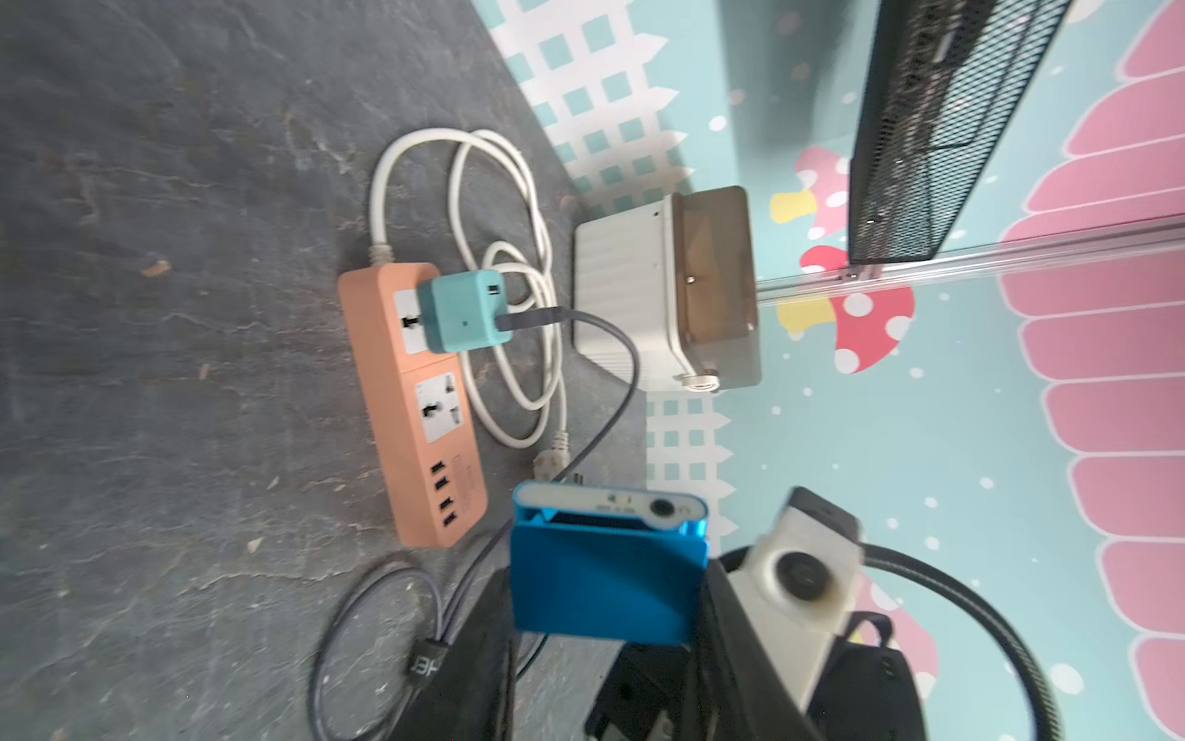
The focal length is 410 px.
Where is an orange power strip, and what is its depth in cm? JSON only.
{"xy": [413, 389], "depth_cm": 23.2}
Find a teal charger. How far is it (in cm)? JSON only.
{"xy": [463, 299], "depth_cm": 22.9}
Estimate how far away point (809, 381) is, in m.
0.765
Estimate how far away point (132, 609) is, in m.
0.144
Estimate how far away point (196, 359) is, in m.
0.167
